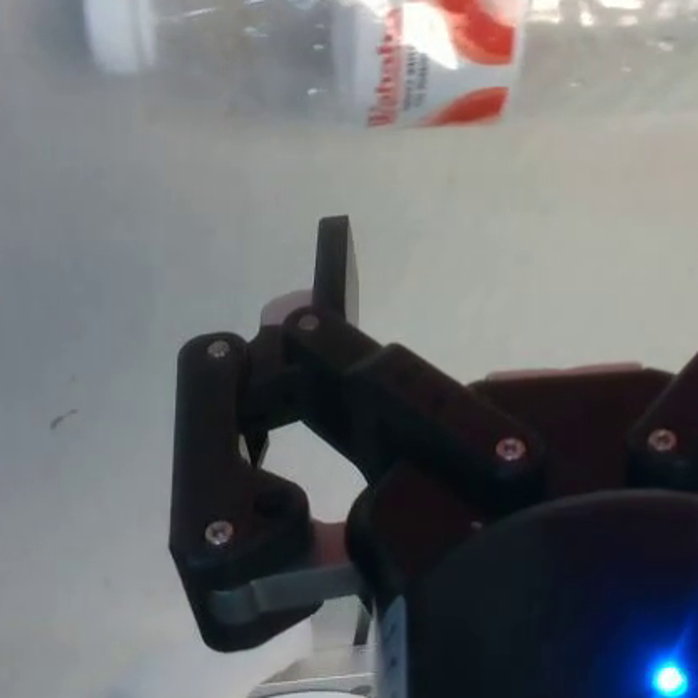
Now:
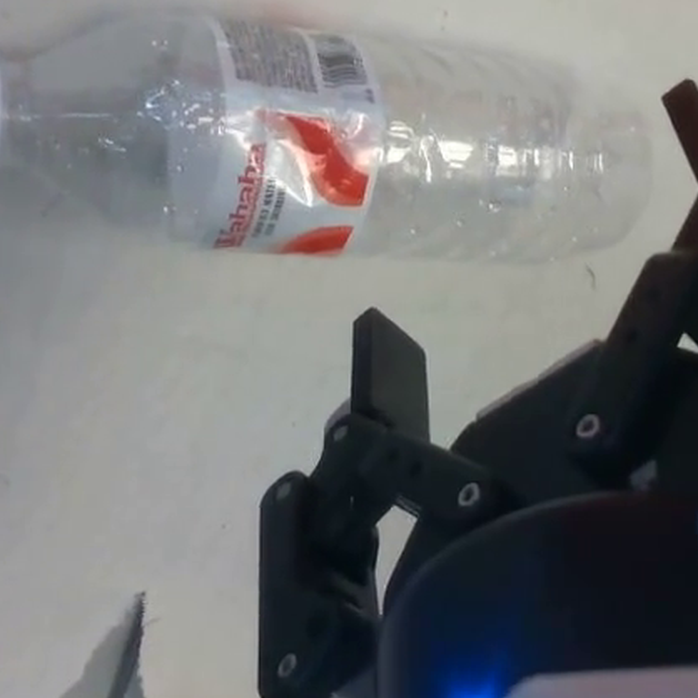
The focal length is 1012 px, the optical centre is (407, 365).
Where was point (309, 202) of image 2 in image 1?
[455, 66]
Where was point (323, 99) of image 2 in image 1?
out of view
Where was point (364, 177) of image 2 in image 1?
[511, 31]
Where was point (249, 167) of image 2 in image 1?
[387, 36]
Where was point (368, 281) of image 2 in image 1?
[561, 149]
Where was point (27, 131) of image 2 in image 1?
[176, 31]
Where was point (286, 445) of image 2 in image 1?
[500, 327]
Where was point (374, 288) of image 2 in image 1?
[570, 155]
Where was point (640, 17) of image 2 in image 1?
out of view
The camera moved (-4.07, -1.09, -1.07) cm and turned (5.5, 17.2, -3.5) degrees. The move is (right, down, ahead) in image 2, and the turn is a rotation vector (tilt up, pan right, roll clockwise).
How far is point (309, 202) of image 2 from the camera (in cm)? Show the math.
In image 1: (455, 66)
Lens distortion: small
Without the rotation = (455, 66) rotated by (-5.5, -17.2, 3.5) degrees = (164, 157)
Disparity in x = 164 - 309 = -145 px
Pixels from centre = 164 - 407 = -243 px
Depth = (focal length * move right - pixels from centre * move ahead) / disparity = (1012 * (-4.07) - (-243) * (-1.07)) / (-145) = (-4118.84 - 260.01) / (-145) = -4378.85 / (-145) = 30.2 cm
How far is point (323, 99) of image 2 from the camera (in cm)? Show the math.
In image 1: out of view, so can't triangulate
Estimated depth ≈ 29.1 cm
